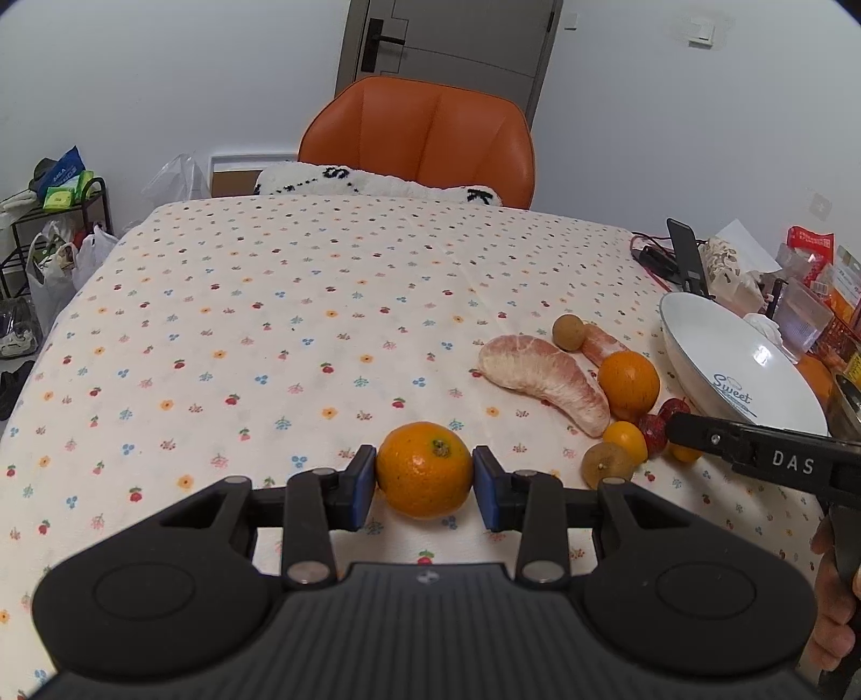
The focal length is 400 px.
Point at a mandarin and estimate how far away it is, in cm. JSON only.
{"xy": [424, 477], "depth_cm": 13.3}
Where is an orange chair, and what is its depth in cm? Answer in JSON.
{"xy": [425, 140], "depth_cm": 75.3}
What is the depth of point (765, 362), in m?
0.30
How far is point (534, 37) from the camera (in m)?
1.29
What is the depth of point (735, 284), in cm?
42.0
